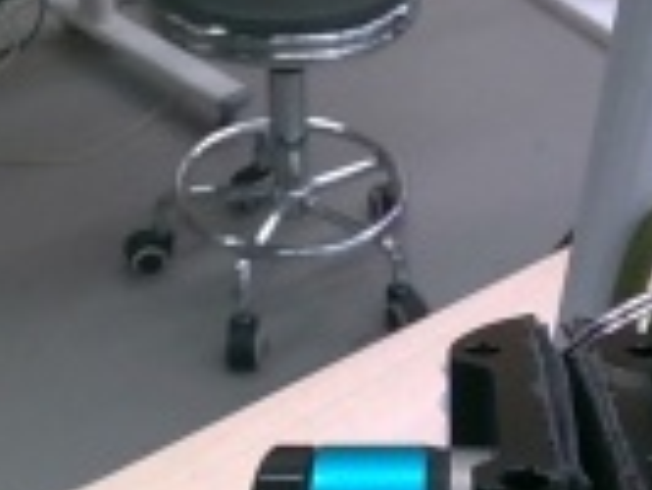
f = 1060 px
Determine whether the spot at (389, 144) is positioned farther from the camera than the spot at (144, 306). Return JSON.
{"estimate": true}

Determine whether the spot at (31, 477) is positioned farther from the camera than the spot at (502, 105). Return JSON.
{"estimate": false}

Determine whether the spot at (296, 213) is positioned farther from the camera than the spot at (649, 237). Return JSON.
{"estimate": true}

Quick one: depth of the spot at (61, 262)? Use m. No need to be exact. Return JSON.
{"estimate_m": 1.6}

